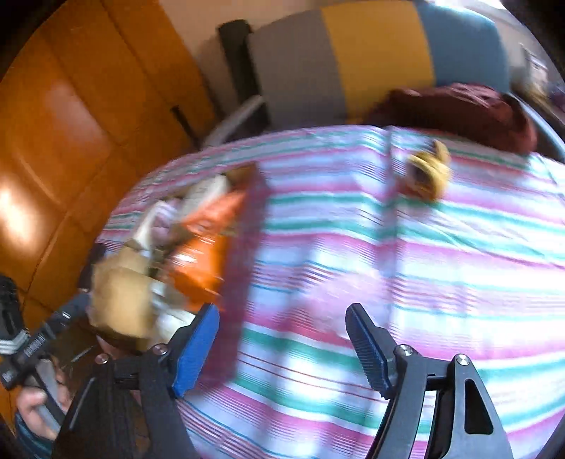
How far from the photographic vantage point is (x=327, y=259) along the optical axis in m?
0.223

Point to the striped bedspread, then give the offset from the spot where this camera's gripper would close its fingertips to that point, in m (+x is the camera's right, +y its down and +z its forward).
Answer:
[406, 282], offset (0.117, 0.001, 0.049)

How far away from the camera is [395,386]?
0.177ft

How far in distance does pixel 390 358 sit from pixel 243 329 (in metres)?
0.169

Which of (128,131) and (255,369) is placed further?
(128,131)

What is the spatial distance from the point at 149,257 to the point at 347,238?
0.310m

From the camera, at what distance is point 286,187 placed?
317 millimetres

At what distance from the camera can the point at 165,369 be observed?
0.061 metres

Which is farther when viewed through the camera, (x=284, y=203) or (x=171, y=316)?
(x=284, y=203)

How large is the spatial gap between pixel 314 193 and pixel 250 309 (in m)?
0.172

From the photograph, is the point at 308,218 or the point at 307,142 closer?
the point at 308,218

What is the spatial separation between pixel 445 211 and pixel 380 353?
0.730ft

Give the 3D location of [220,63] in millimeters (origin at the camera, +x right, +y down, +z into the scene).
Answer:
(-335, -997, 860)

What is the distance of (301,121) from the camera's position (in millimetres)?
871

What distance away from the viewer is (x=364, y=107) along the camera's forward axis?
0.659 m

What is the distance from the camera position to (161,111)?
86.0cm

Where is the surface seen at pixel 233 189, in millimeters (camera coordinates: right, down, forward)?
(-74, -83, 322)

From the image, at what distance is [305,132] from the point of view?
411 mm
